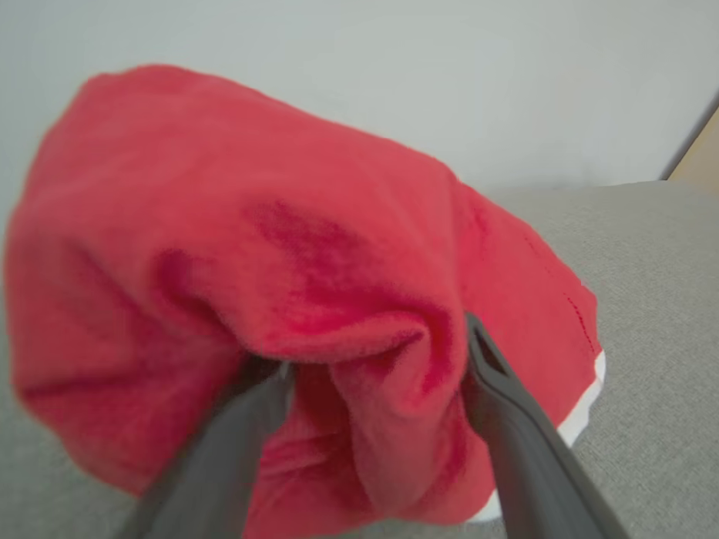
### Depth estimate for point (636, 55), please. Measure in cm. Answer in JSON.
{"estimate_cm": 54}

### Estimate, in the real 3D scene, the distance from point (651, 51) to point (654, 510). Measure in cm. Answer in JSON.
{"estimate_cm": 70}

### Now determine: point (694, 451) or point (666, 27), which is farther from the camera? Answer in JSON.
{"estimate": "point (666, 27)"}

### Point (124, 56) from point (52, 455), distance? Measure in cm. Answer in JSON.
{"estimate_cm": 28}

